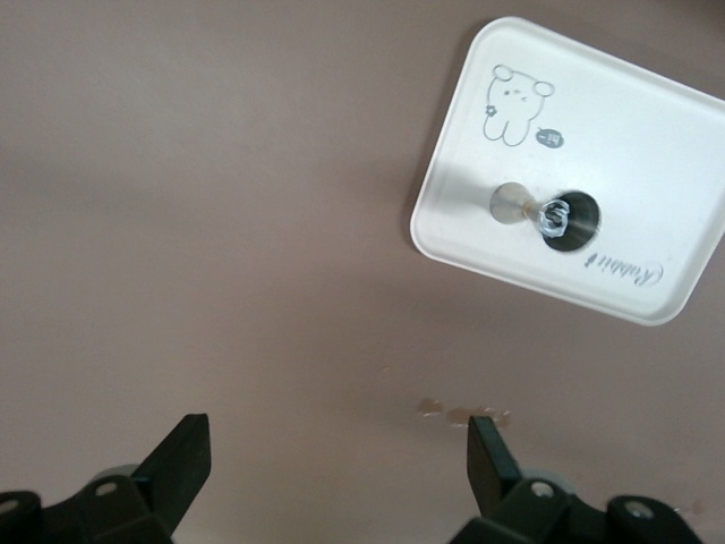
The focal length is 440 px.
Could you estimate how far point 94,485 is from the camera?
10.4cm

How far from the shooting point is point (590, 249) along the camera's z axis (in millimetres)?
447

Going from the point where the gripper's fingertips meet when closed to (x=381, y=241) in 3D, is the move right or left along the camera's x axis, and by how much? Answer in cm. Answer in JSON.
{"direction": "right", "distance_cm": 2.5}

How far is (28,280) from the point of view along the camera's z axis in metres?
0.416

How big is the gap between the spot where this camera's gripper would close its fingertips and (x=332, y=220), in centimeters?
28.3

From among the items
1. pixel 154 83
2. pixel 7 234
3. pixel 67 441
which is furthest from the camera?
pixel 67 441

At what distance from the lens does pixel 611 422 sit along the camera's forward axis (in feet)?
1.670

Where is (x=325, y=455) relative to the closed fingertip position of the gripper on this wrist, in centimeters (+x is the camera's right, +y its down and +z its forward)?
(-3.5, 13.9, 33.0)

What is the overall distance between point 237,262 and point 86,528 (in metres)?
0.347

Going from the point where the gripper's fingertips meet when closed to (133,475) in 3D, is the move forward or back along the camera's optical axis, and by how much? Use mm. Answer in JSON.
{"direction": "back", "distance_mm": 49}

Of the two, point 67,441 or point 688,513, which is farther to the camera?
point 688,513

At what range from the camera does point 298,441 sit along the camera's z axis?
48.7cm

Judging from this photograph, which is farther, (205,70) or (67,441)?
(67,441)

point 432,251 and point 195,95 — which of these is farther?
point 432,251

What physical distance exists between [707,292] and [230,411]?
53.0 cm

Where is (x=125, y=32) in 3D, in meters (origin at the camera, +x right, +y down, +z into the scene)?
(-0.202, -0.205, 0.365)

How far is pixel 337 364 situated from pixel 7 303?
32.6 centimetres

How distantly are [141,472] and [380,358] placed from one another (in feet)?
1.181

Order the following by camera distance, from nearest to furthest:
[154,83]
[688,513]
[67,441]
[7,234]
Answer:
[154,83] < [7,234] < [67,441] < [688,513]

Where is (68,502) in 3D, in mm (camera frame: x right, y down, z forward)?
(-73, 56, 108)

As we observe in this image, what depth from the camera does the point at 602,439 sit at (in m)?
0.515

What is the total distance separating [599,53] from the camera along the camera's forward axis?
1.292 ft

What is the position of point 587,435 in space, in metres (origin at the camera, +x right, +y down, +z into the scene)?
(0.260, 0.187, 0.512)

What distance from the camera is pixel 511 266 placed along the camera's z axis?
1.461ft

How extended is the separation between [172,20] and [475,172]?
11.60 inches

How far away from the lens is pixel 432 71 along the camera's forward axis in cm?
39.0

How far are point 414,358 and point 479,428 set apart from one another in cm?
33.4
